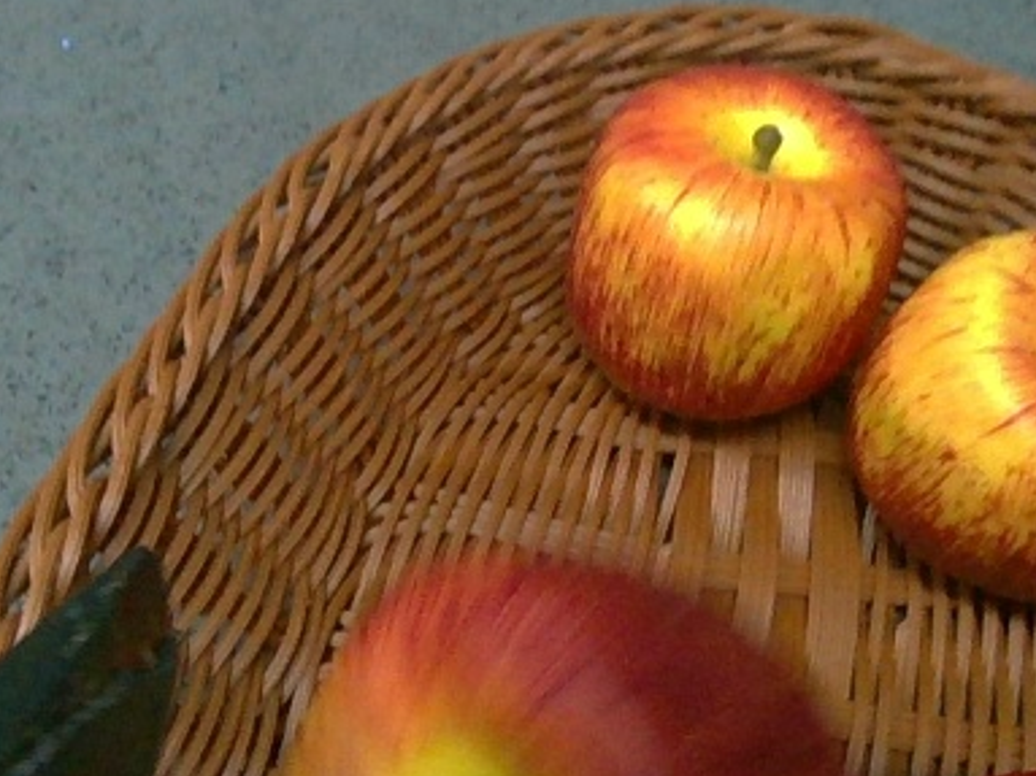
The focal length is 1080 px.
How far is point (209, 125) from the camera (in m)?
0.327
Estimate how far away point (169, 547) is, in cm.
18.5
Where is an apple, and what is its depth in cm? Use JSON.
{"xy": [737, 220], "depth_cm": 20.1}
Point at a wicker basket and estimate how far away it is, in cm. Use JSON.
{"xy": [366, 396], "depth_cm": 23.3}
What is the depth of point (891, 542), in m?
0.233
